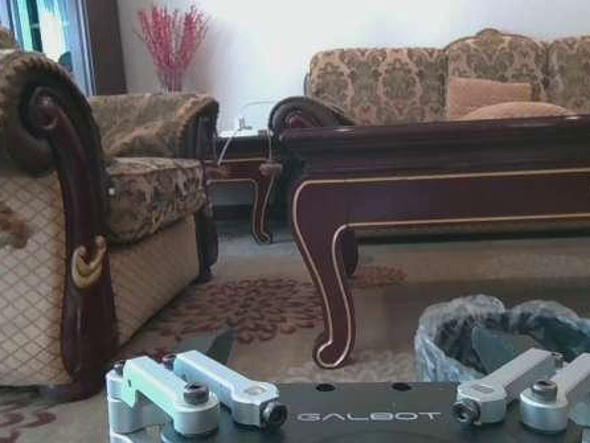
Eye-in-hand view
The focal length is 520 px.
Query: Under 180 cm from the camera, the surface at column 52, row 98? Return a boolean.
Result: True
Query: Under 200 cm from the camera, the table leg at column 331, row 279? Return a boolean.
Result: True
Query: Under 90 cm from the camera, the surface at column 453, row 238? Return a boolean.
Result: False
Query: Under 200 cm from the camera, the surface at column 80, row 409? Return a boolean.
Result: True
